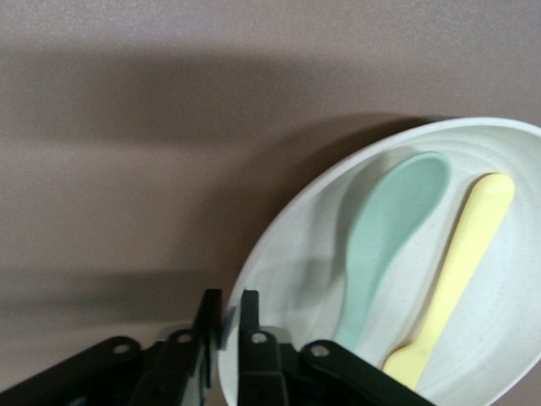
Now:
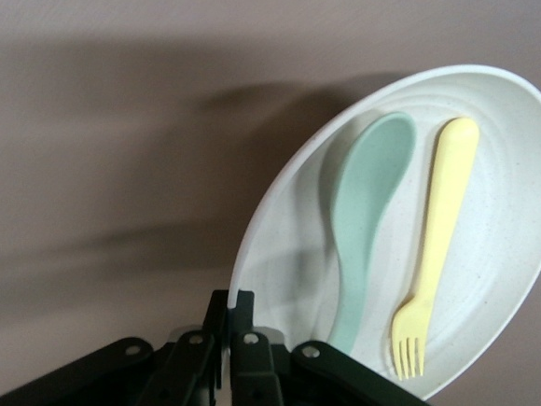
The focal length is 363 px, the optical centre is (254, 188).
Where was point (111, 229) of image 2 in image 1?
[285, 126]
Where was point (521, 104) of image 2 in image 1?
out of view
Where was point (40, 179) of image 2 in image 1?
[230, 37]
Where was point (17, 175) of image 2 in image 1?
[207, 24]
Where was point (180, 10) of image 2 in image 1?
out of view
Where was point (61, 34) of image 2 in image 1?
out of view
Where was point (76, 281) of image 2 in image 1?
[228, 186]
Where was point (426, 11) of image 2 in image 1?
out of view
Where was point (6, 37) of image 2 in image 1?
out of view
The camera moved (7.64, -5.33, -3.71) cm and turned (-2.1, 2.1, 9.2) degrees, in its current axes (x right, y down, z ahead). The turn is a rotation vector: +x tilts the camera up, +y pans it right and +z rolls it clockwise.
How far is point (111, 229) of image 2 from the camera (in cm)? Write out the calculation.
Match in image 1: (285, 126)
Lens distortion: small
Corrected for the turn = (285, 126) rotated by (2.1, -2.1, -9.2) degrees = (260, 109)
Shift in x = 260 − 111 = 149 px
Pixels from centre = 260 − 254 = 6 px
Depth = (focal length × move right − pixels from centre × move ahead) / shift = (363 × 7.64 − 6 × (-3.71)) / 149 = (2773.32 − (-22.26)) / 149 = 2795.58 / 149 = 18.8 cm
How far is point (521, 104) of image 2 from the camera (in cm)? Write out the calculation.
Match in image 1: out of view, so can't triangulate
Depth ≈ 17.2 cm
